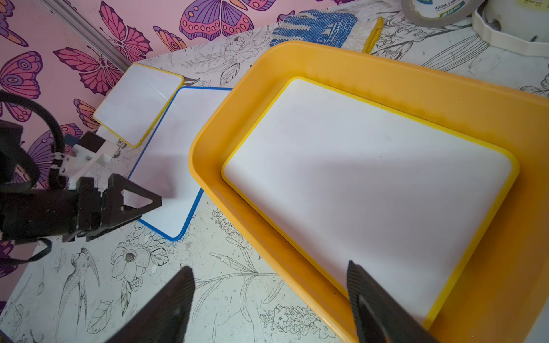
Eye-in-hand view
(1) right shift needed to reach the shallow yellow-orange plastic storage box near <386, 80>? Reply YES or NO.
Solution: YES.
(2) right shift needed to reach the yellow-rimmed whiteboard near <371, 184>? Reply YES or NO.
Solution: YES.
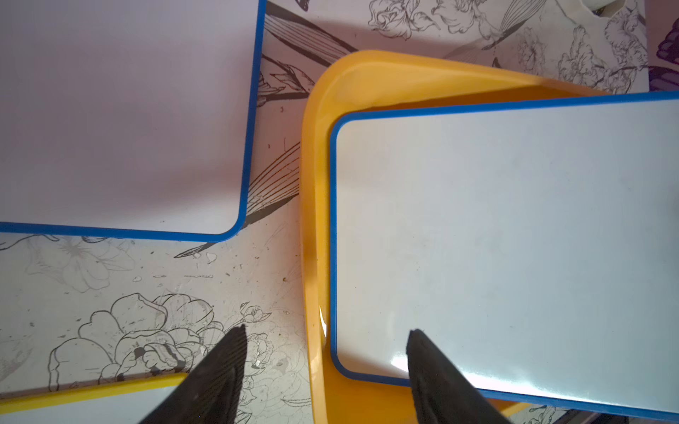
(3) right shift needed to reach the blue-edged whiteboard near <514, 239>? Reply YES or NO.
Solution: YES.
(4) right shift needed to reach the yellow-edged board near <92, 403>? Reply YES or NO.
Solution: NO.
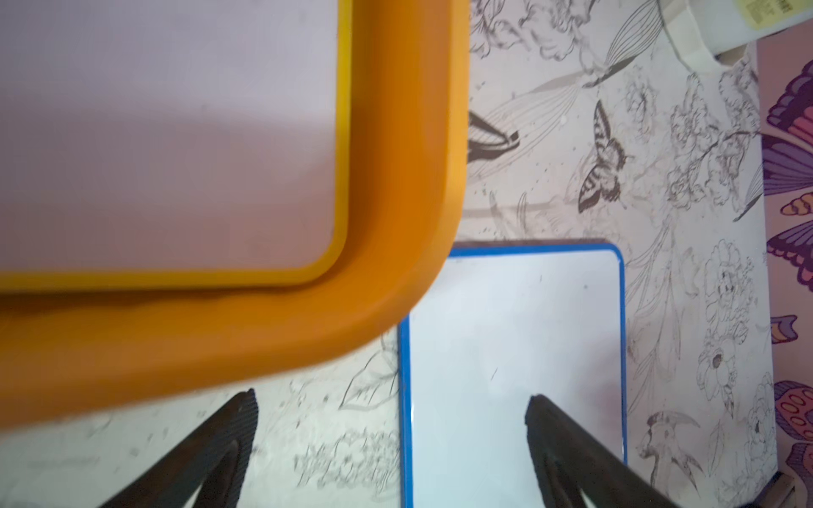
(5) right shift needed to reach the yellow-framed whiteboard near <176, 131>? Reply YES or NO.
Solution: NO.
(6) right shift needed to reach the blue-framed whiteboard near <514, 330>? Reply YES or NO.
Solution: YES.
